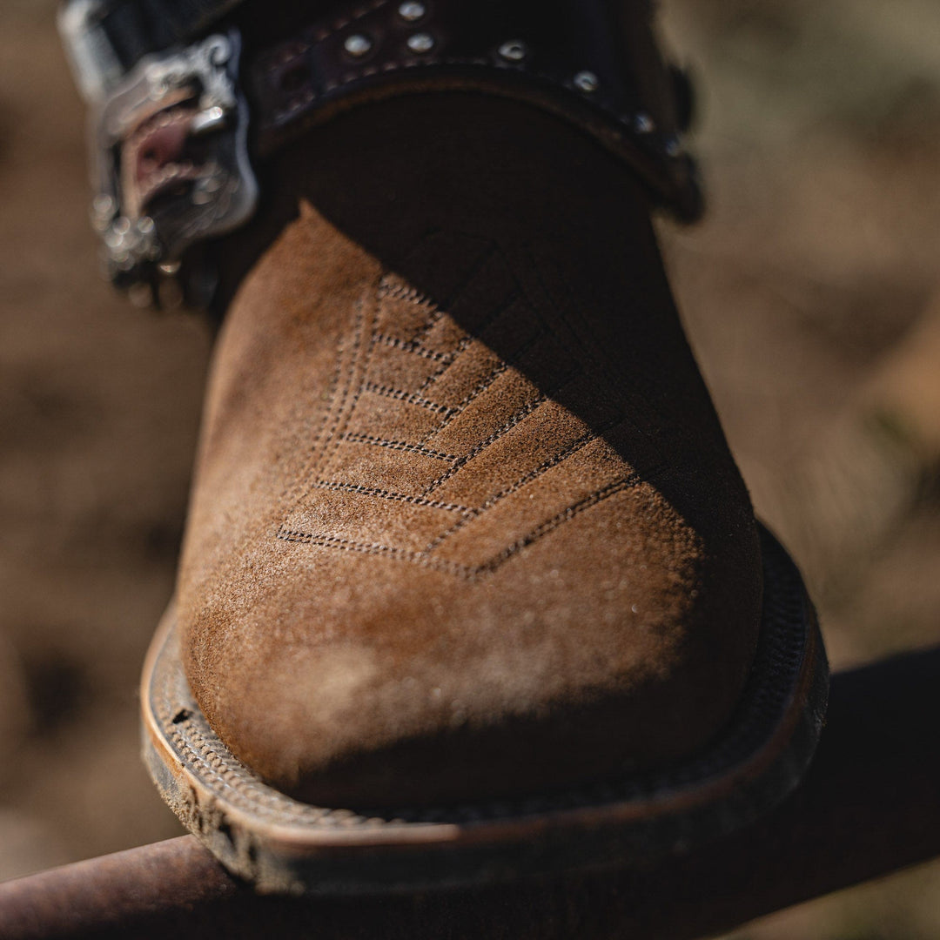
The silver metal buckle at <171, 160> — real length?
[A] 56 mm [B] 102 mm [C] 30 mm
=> [A]
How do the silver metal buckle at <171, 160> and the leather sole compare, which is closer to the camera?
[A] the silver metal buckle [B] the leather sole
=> [B]
